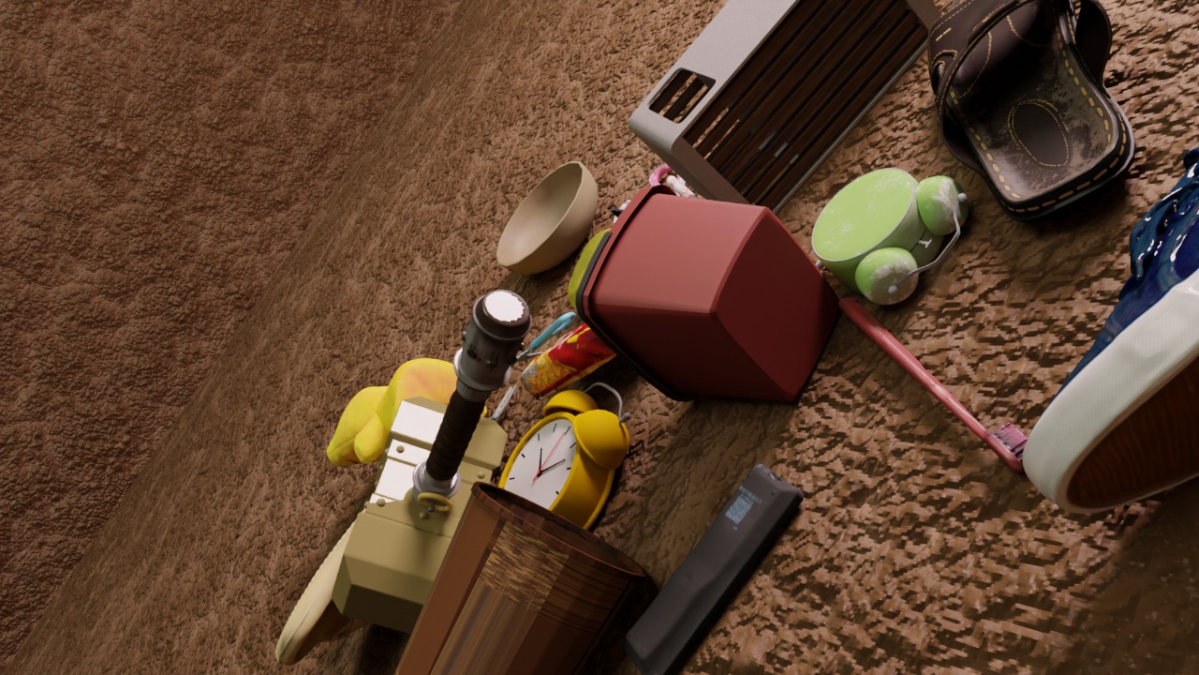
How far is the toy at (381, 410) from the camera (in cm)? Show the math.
Opposite edges: (329, 460), (449, 362)
Physical size ≈ 16.9 cm
Size in the image = √((449 - 329)² + (460 - 362)²) = 155 px
Focal length ≈ 860 px
Depth = focal length · physical size / size in the image = 860 · 16.9 / 155 = 93.8 cm
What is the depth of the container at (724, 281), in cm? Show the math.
Opposite edges: (576, 299), (837, 299)
Physical size ≈ 19.2 cm
Size in the image = 837 - 576 = 261 px
Depth = focal length · physical size / size in the image = 860 · 19.2 / 261 = 63.3 cm
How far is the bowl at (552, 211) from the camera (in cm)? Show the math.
Opposite edges: (500, 265), (591, 173)
Physical size ≈ 15.3 cm
Size in the image = √((591 - 500)² + (265 - 173)²) = 129 px
Depth = focal length · physical size / size in the image = 860 · 15.3 / 129 = 102.0 cm
